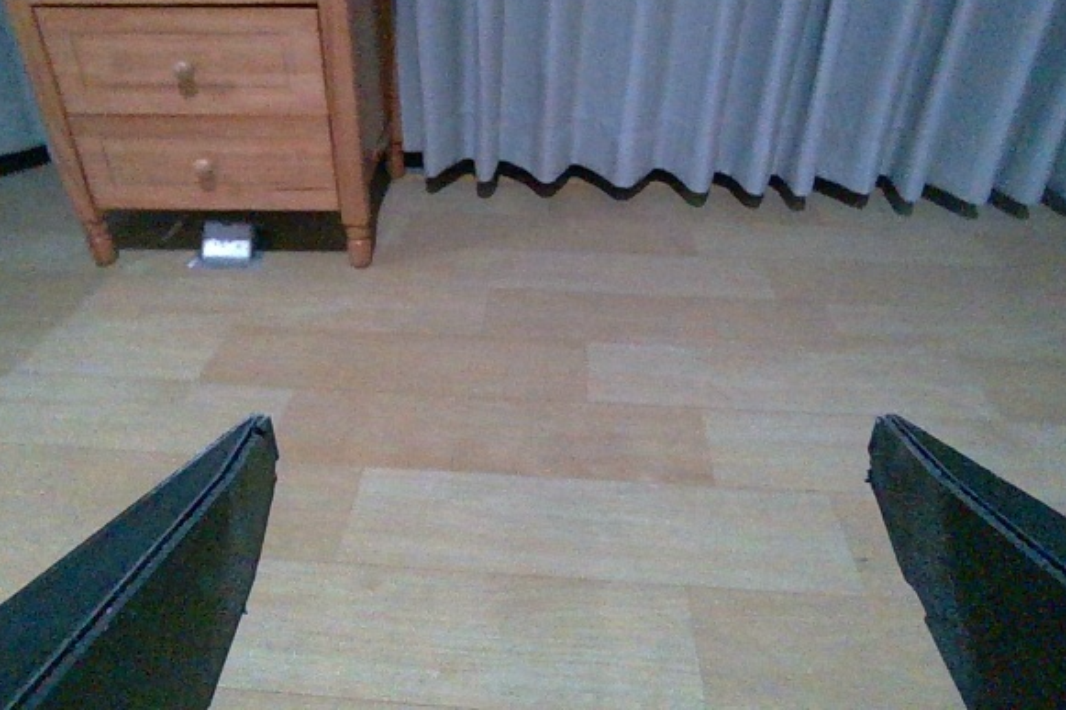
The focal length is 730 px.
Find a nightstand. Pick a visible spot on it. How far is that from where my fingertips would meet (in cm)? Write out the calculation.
Where the fingertips would meet: at (566, 442), depth ≈ 10.0 cm
Nightstand: at (208, 57), depth ≈ 94.6 cm
Forward = object depth − fingertip depth = 94.6 − 10.0 = 84.6 cm
Right of the fingertips ≈ -39.9 cm
Down from the fingertips ≈ -31.0 cm
Straight-line distance = √(forward² + right² + down²) = √(84.6² + (-39.9)² + (-31.0)²) = 98.5 cm
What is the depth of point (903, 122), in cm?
122.9
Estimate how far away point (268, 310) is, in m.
1.070
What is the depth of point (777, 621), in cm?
66.0
